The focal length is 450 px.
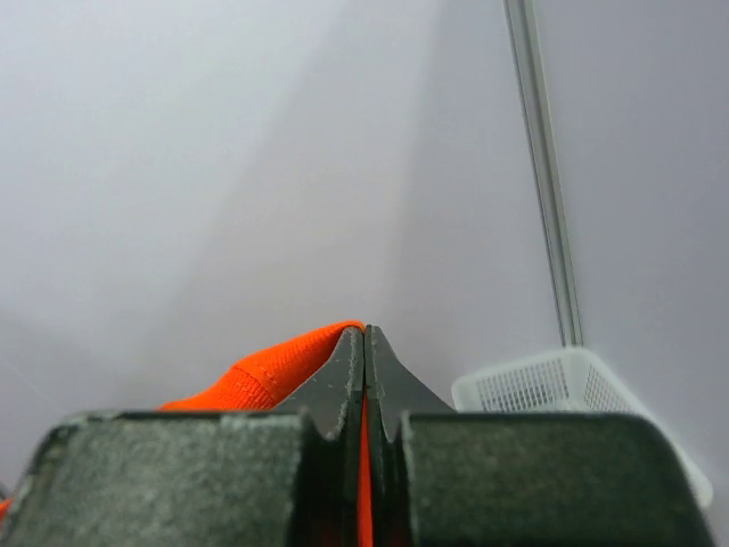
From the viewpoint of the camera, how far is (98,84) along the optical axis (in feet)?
2.04

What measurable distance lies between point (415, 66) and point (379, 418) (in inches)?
26.10

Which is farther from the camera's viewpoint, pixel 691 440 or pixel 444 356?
pixel 444 356

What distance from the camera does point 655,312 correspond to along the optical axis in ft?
1.81

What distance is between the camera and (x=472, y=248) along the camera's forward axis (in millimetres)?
772

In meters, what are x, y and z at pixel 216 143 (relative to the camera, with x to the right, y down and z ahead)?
(-0.229, -0.204, 0.668)

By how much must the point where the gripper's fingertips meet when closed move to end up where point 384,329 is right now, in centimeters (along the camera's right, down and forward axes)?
(3.0, 7.6, 67.8)

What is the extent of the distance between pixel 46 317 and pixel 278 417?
91.6 cm

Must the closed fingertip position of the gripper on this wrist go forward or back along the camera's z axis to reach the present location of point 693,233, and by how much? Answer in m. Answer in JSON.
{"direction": "forward", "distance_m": 0.291}

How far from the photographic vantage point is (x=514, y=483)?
0.101 ft

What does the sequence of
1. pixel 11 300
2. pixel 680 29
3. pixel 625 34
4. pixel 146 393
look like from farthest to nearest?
1. pixel 146 393
2. pixel 11 300
3. pixel 625 34
4. pixel 680 29

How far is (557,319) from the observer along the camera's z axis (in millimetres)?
847

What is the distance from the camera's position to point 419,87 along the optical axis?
0.66 meters

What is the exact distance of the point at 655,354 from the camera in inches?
22.86

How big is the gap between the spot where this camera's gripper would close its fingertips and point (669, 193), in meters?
0.45

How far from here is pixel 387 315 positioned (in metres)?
0.81

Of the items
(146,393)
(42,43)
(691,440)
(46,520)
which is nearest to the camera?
(46,520)

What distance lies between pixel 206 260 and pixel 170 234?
70 millimetres

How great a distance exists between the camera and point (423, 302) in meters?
0.81

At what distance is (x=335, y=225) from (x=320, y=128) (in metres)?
0.15

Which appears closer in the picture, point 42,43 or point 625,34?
point 625,34

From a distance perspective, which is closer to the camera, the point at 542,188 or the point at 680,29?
the point at 680,29

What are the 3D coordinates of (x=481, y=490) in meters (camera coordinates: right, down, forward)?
(0.008, 0.015, 0.031)

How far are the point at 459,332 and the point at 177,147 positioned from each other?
1.887 ft

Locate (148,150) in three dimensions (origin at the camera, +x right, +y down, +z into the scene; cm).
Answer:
(-33.1, -19.1, 66.5)

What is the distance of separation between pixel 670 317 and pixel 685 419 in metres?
0.14

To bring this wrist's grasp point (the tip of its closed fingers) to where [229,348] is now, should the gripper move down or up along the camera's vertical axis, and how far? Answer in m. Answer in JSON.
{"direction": "down", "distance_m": 0.109}
